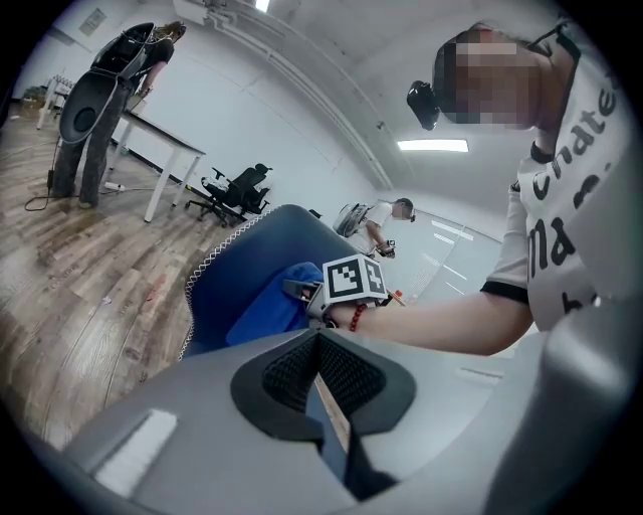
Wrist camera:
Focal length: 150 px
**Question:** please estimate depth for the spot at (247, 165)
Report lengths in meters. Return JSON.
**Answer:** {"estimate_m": 2.517}

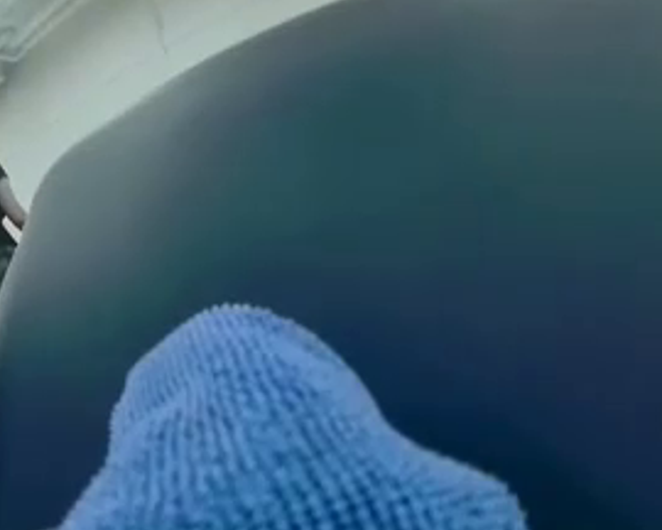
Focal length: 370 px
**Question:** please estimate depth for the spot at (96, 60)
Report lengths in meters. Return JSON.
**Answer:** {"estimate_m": 2.921}

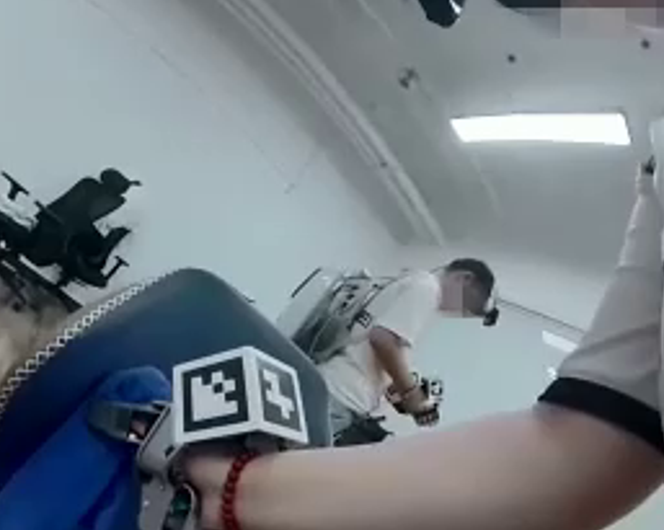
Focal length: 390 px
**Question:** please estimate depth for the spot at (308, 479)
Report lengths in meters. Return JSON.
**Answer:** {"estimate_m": 0.240}

